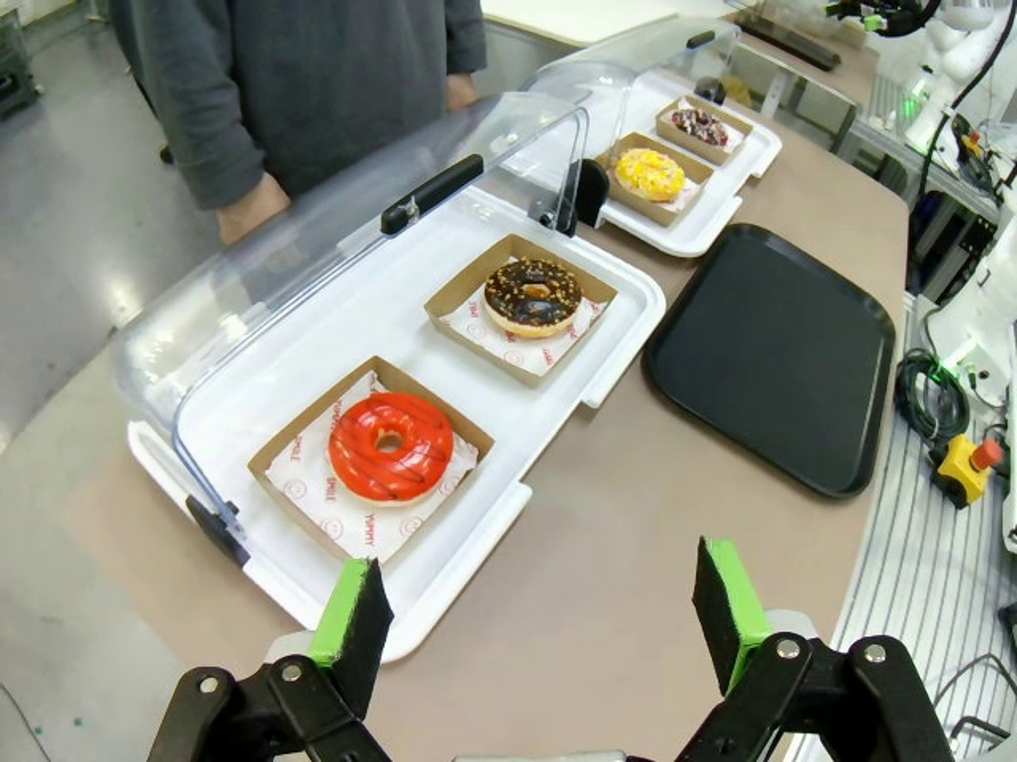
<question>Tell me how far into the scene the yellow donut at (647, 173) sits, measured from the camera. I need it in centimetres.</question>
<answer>68.5 cm.</answer>
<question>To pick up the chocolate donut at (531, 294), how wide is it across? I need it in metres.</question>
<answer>0.092 m.</answer>
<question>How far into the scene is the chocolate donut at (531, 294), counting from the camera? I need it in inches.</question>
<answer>21.5 in.</answer>
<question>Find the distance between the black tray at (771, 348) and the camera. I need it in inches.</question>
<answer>23.2 in.</answer>
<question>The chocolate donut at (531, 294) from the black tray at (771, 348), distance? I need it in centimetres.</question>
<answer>27.5 cm.</answer>
